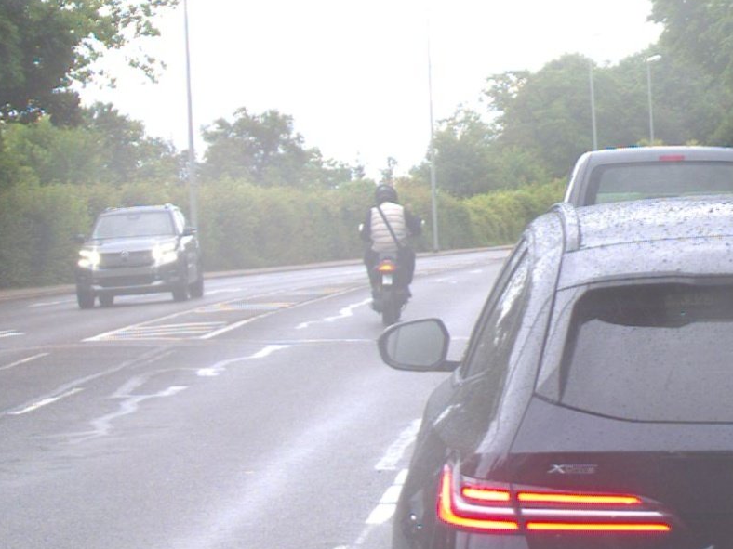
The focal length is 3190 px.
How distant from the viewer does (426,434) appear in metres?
6.19

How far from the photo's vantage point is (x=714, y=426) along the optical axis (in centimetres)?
619

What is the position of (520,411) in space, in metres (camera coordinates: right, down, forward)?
(0.30, 0.27, 6.21)

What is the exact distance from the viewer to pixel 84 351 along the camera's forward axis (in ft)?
105

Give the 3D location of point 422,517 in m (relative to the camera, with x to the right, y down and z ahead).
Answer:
(0.11, 0.47, 6.18)

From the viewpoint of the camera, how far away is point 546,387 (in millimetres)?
6185

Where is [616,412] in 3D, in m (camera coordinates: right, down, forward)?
(0.49, 0.27, 6.19)

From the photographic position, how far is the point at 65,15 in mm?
66242

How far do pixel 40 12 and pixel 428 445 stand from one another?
6057 centimetres

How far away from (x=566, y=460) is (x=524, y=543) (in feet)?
0.60

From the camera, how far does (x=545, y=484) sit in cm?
618

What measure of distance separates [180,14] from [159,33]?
2.17ft

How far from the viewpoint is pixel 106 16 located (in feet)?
221

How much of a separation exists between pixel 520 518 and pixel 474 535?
127mm

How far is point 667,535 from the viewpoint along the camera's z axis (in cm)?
611

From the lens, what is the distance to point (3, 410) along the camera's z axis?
23.6 metres

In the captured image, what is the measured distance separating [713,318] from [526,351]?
1.22 feet
